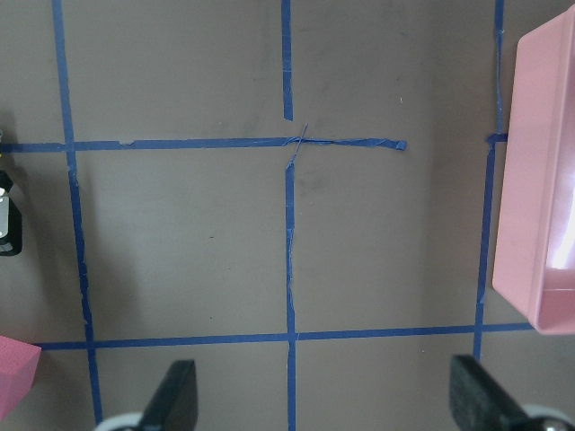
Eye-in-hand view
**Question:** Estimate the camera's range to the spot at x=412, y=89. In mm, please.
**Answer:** 468

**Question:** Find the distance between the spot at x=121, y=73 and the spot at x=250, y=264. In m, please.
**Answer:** 0.255

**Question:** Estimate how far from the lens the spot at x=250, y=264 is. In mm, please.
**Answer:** 494

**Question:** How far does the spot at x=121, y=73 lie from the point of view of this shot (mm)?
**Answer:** 450

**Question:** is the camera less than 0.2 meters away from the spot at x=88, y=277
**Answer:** No.

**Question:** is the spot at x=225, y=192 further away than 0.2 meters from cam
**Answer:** Yes.

